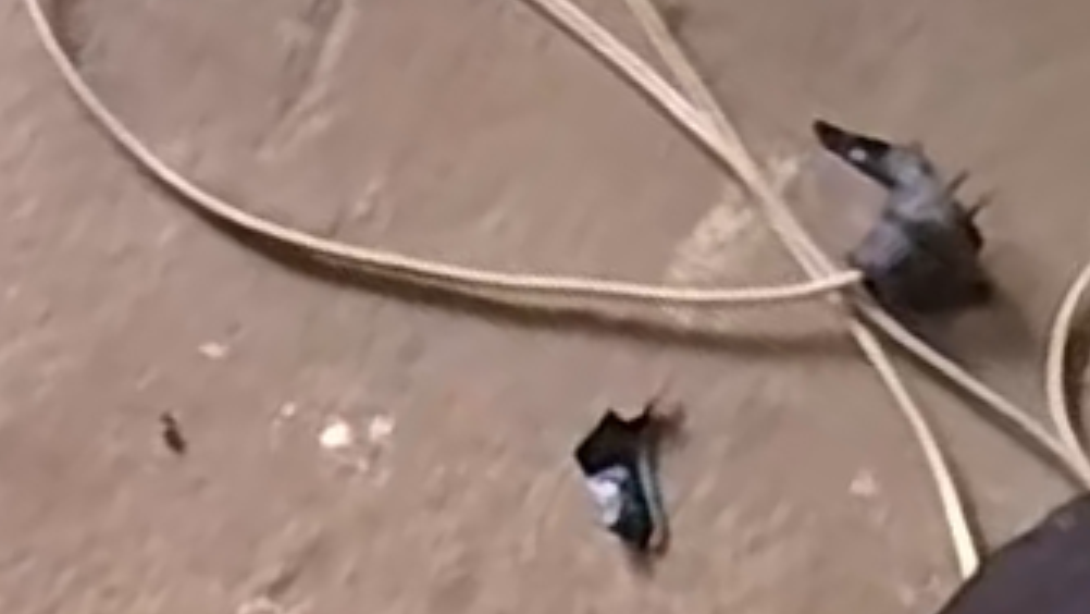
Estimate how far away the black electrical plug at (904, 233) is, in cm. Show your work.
Edges: (871, 135), (921, 320)
Physical size ≈ 7.0 cm
Apparent size = √((921 − 871)² + (320 − 135)²) = 192 px
Focal length ≈ 2060 px
Depth = focal length × physical size / apparent size = 2060 × 7.0 / 192 = 75.1 cm
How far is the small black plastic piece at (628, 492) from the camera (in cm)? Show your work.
Edges: (650, 405), (645, 560)
Physical size ≈ 5.4 cm
Apparent size = √((650 − 645)² + (560 − 405)²) = 155 px
Depth = focal length × physical size / apparent size = 2060 × 5.4 / 155 = 71.8 cm
